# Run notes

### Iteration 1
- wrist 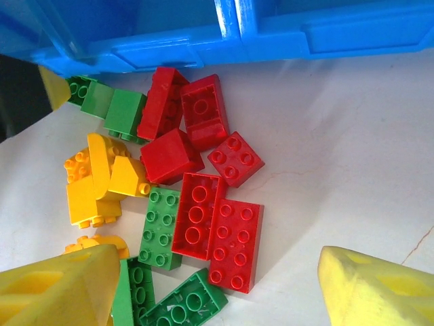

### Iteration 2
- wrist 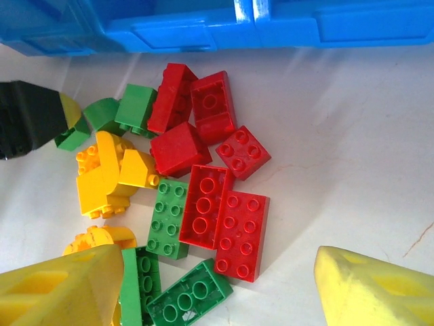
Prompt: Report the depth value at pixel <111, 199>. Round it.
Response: Roughly 24 cm.

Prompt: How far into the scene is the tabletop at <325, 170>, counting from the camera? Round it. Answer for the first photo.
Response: The camera is 20 cm from the tabletop at <325, 170>.

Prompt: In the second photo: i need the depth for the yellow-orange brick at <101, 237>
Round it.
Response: The depth is 23 cm.

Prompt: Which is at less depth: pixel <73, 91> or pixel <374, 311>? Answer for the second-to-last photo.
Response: pixel <374, 311>

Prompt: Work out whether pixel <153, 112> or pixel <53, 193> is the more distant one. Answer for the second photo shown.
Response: Pixel <53, 193> is the more distant one.

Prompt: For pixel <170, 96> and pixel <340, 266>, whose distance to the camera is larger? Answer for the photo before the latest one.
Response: Pixel <170, 96>, by depth.

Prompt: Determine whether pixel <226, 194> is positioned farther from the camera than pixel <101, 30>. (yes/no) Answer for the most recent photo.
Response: No.

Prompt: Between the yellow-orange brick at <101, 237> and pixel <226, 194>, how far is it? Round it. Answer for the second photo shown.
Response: Estimated: 12 cm.

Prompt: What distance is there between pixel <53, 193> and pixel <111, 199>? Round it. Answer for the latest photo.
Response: That's roughly 11 cm.

